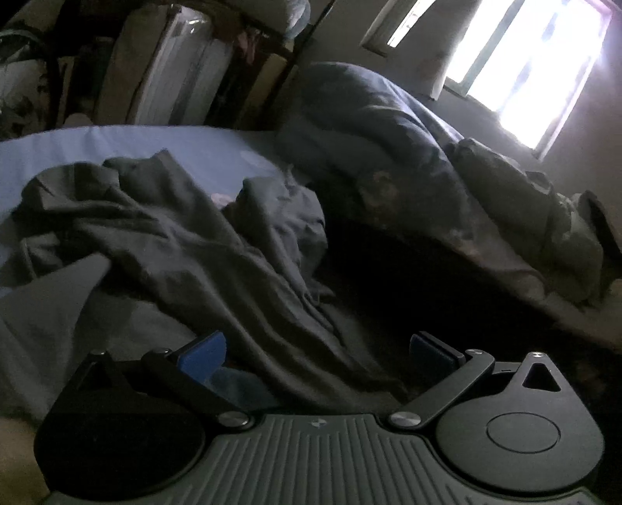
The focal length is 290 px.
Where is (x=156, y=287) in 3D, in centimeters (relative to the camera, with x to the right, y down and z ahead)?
(-11.1, 1.5, 17.4)

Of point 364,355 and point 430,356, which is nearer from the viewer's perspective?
point 430,356

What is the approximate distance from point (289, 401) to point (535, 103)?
148.1cm

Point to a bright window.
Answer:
[537, 66]

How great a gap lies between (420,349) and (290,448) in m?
0.09

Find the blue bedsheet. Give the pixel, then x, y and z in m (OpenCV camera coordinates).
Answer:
(97, 144), at (-0.335, -0.183, 0.313)

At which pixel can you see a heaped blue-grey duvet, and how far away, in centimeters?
(381, 148), 59.8 centimeters

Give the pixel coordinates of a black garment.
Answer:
(408, 295)

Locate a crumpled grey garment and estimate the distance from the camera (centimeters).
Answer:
[194, 249], 21.0 centimeters

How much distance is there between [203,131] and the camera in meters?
0.57

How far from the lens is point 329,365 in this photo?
0.636 feet

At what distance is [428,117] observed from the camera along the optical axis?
682 millimetres

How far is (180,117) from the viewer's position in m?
0.78

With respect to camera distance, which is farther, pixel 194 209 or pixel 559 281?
pixel 559 281

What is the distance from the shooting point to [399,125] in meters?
0.58

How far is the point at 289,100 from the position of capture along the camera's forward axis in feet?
3.45

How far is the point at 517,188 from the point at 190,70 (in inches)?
37.93

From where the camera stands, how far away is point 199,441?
0.163ft

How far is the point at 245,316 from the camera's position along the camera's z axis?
19.2cm

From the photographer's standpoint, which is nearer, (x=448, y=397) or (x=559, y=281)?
(x=448, y=397)

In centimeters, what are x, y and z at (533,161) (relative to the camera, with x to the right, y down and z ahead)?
(88.9, -43.1, 90.5)

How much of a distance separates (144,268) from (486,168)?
683 mm
